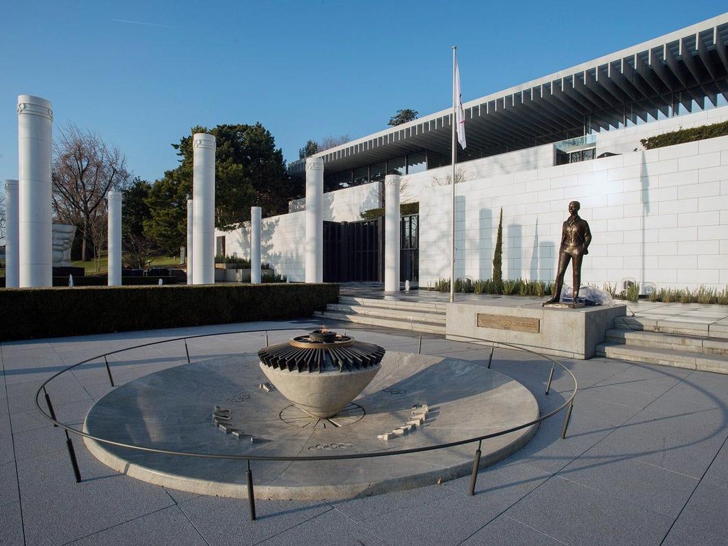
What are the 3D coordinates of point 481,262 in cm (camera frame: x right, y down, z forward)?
(621, -58, 2288)

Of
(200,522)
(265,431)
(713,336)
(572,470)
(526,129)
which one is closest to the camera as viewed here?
(200,522)

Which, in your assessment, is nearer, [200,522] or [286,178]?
[200,522]

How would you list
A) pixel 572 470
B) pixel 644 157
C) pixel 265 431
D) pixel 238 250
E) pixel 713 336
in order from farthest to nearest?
pixel 238 250 → pixel 644 157 → pixel 713 336 → pixel 265 431 → pixel 572 470

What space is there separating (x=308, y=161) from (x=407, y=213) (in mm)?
9607

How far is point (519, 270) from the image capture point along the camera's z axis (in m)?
21.2

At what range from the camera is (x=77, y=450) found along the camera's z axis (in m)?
4.61

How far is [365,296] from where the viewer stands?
19938 millimetres

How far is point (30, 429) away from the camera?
5360mm

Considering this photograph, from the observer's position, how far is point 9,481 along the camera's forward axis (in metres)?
3.99

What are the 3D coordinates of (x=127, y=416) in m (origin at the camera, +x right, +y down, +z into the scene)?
(-2.87, 1.75, 5.30)

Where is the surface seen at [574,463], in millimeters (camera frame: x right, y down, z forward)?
(2117, 1913, 4342)

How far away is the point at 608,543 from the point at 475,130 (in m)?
35.2

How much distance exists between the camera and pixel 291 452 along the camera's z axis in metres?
4.53

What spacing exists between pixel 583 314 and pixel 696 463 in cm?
543

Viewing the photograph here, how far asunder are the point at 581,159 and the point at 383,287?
14.2 m

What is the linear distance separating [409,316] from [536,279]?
8.54 metres

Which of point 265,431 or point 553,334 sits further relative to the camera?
point 553,334

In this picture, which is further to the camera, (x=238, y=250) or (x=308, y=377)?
(x=238, y=250)

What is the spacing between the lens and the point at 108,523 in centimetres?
327

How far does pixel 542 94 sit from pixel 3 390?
99.4 feet

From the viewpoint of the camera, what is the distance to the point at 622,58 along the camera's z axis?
24.2m

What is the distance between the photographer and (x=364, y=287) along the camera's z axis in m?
27.9
